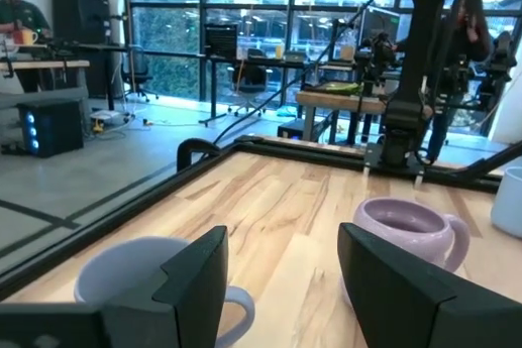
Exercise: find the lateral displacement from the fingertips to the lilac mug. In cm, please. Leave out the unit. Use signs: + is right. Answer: 14.0
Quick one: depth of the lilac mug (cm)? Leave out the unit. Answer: 32.2
